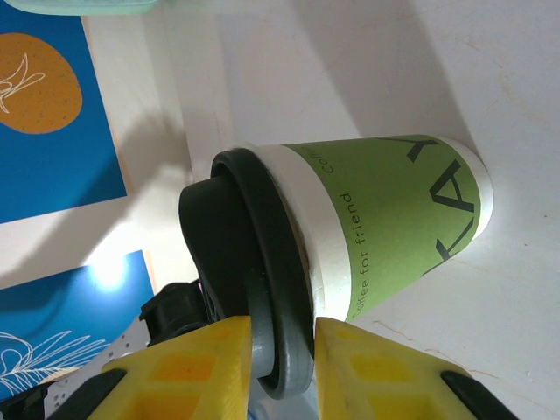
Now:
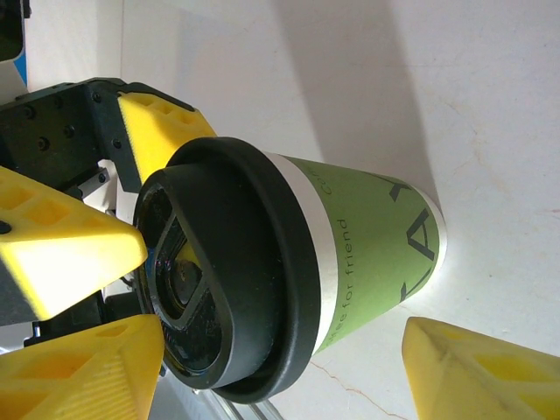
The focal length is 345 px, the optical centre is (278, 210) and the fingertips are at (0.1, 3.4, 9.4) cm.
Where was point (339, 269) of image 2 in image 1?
[347, 241]
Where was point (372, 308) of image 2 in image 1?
[402, 270]
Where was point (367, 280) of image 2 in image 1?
[386, 245]
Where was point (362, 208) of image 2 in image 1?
[371, 178]
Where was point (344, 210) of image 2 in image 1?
[348, 184]
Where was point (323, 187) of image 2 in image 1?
[324, 167]
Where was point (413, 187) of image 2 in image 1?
[443, 141]
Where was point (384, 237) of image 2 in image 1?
[400, 201]
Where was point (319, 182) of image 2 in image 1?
[320, 163]
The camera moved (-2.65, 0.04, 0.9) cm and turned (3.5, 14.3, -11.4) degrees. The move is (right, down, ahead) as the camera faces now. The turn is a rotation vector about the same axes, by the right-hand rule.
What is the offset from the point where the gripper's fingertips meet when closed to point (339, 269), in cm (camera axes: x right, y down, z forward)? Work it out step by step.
In image 1: (347, 241)
Lens distortion: small
Corrected for the turn = (347, 241) rotated by (-3.5, -14.3, 11.4) degrees = (251, 266)
Disparity in x = 251 - 339 = -88 px
Pixels from centre = 251 - 278 = -27 px
Depth = (focal length * move right - pixels from centre * move ahead) / disparity = (345 * (-2.65) - (-27) * 0.9) / (-88) = (-914.25 - (-24.3)) / (-88) = -889.95 / (-88) = 10.1 cm
Right of the camera = (x - centre x) * depth / focal length = (339 - 278) * 10.1 / 345 = 1.8 cm
Down from the camera = (y - centre y) * depth / focal length = (269 - 210) * 10.1 / 345 = 1.7 cm
Offset = (right, down, depth) - fingertips = (1.8, 1.7, 10.1) - (0.1, 3.4, 9.4) = (1.7, -1.7, 0.7) cm
Between the fingers? maybe
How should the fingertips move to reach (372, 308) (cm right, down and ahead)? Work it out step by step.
In image 1: (402, 270)
Lens distortion: small
Corrected for the turn = (402, 270) rotated by (-3.5, -14.3, 11.4) degrees = (297, 303)
Disparity in x = 297 - 372 = -75 px
Pixels from centre = 297 - 278 = 19 px
Depth = (focal length * move right - pixels from centre * move ahead) / disparity = (345 * (-2.65) - 19 * 0.9) / (-75) = (-914.25 - 17.1) / (-75) = -931.35 / (-75) = 12.4 cm
Right of the camera = (x - centre x) * depth / focal length = (372 - 278) * 12.4 / 345 = 3.4 cm
Down from the camera = (y - centre y) * depth / focal length = (308 - 210) * 12.4 / 345 = 3.5 cm
Offset = (right, down, depth) - fingertips = (3.4, 3.5, 12.4) - (0.1, 3.4, 9.4) = (3.3, 0.1, 3.0) cm
Between the fingers? no
